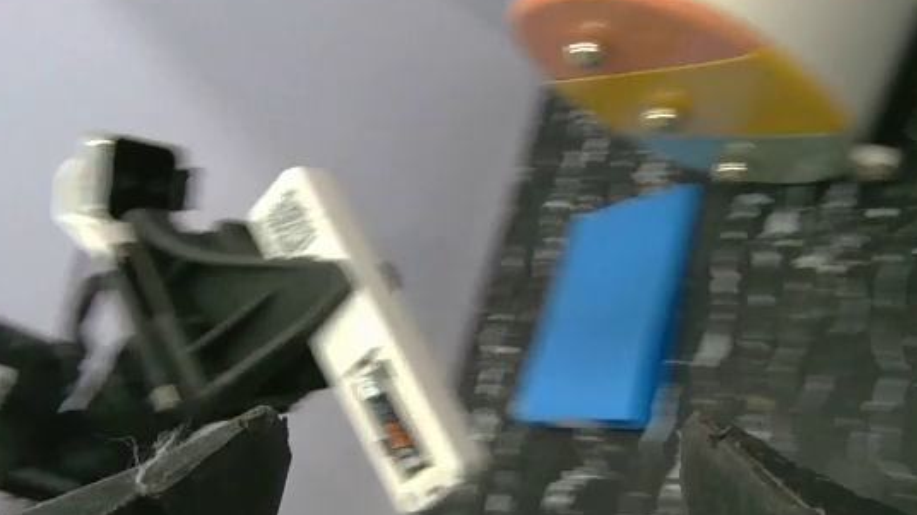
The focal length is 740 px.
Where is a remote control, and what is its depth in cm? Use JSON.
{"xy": [361, 360], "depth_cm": 28.7}
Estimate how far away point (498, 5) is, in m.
0.914
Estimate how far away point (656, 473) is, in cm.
57.7
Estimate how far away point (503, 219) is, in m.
0.909
